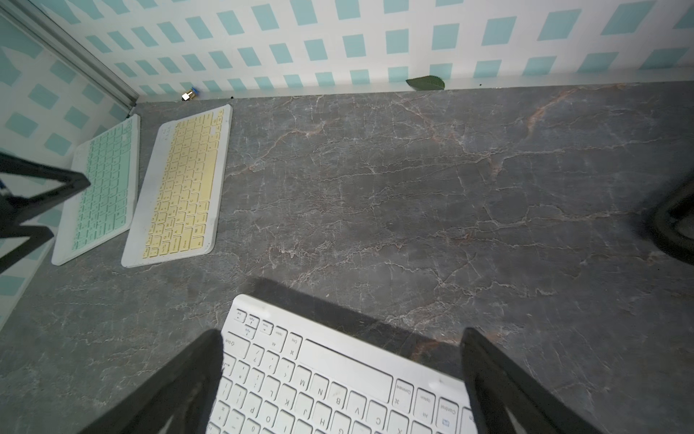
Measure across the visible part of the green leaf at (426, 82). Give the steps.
True span ≈ 5.4 cm
Edge pixels: (407, 83), (444, 82)
Span in the image = √((444 − 407)² + (83 − 82)²) = 37 px
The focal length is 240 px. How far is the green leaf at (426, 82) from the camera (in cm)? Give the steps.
Distance from the camera = focal length × true span ÷ span in the image = 240 × 5.4 ÷ 37 = 35.0 cm
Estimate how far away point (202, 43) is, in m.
0.402
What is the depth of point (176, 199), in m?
0.370
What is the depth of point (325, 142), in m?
0.346
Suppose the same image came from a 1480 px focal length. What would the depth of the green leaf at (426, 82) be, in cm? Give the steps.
Distance from the camera = focal length × true span ÷ span in the image = 1480 × 5.4 ÷ 37 = 216.0 cm
